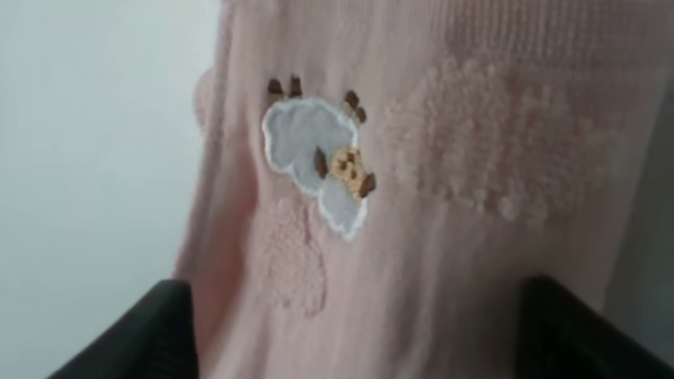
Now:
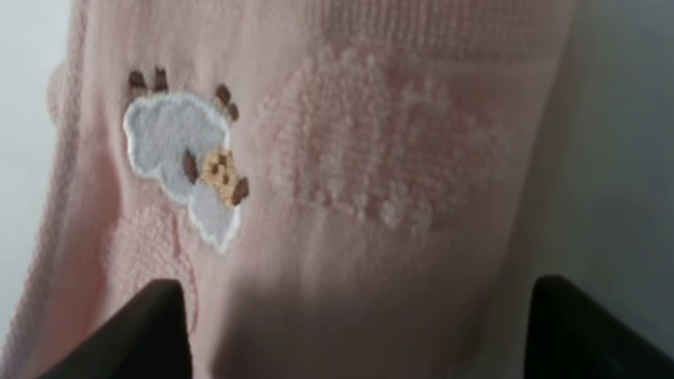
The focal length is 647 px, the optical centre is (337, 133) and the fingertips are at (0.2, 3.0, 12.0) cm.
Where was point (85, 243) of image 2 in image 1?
[227, 228]
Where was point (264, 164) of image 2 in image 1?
[390, 161]
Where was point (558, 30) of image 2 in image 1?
[671, 39]
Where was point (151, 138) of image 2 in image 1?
[286, 138]
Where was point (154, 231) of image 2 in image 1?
[288, 220]
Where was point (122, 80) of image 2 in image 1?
[262, 87]
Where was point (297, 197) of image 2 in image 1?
[421, 191]
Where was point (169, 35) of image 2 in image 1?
[304, 48]
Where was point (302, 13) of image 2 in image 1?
[428, 28]
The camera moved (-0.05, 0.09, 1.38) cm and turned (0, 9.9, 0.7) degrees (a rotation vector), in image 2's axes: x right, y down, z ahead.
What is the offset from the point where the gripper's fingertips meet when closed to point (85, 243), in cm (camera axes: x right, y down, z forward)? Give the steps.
In image 1: (227, 228)
Lens distortion: small, but the point shifts too little to triangulate reliably
Estimated depth: about 15.2 cm
Right of the camera = (x - centre x) * depth / focal length = (85 - 337) * 15.2 / 647 = -5.9 cm
Down from the camera = (y - centre y) * depth / focal length = (243 - 133) * 15.2 / 647 = 2.6 cm
Offset = (right, down, depth) - fingertips = (-5.9, 2.6, 15.2) - (0.2, 3.0, 12.0) = (-6.1, -0.4, 3.2) cm
Would the fingertips close on that exact spot? no
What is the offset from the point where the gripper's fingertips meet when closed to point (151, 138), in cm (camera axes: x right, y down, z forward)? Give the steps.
In image 1: (286, 138)
Lens distortion: small, but the point shifts too little to triangulate reliably
Estimated depth: about 13.9 cm
Right of the camera = (x - centre x) * depth / focal length = (151 - 337) * 13.9 / 647 = -4.0 cm
Down from the camera = (y - centre y) * depth / focal length = (138 - 133) * 13.9 / 647 = 0.1 cm
Offset = (right, down, depth) - fingertips = (-4.0, 0.1, 13.9) - (0.2, 3.0, 12.0) = (-4.2, -2.9, 1.9) cm
Would the fingertips close on that exact spot? no
